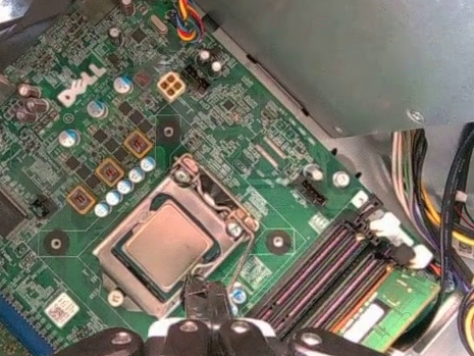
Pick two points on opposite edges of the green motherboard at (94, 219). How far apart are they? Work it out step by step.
True size ≈ 16.2 cm
Edges: (7, 300), (251, 74)
Apparent size = √((251 − 7)² + (300 − 74)²) = 333 px
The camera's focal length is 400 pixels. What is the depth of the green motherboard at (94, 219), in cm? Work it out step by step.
Distance = focal length × true size ÷ apparent size = 400 × 16.2 ÷ 333 = 19.5 cm
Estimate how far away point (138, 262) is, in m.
0.19
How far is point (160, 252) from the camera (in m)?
0.19
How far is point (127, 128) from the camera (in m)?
0.20
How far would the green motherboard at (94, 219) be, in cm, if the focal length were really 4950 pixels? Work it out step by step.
Distance = focal length × true size ÷ apparent size = 4950 × 16.2 ÷ 333 = 240.8 cm
